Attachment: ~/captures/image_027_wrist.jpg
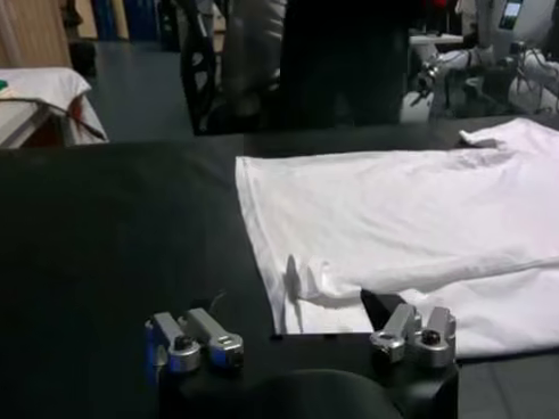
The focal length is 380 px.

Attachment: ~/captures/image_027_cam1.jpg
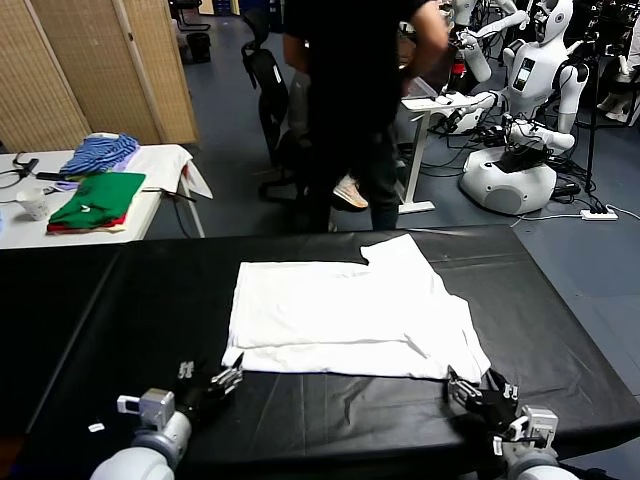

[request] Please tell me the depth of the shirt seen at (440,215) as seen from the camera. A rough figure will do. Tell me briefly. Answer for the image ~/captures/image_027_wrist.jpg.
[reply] Its depth is about 39 centimeters.
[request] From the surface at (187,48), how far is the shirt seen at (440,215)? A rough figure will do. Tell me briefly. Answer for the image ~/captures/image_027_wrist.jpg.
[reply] About 144 centimeters.
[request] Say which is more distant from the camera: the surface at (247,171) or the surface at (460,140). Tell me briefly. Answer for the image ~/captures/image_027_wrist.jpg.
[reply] the surface at (460,140)
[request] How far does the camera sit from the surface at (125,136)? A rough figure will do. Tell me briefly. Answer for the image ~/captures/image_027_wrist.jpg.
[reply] It's roughly 269 centimeters from the lens.
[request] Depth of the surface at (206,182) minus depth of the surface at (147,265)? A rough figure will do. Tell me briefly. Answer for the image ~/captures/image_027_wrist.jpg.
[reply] Around 12 centimeters deeper.
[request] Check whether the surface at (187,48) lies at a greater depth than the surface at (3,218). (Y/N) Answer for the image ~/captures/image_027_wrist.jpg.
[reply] Y
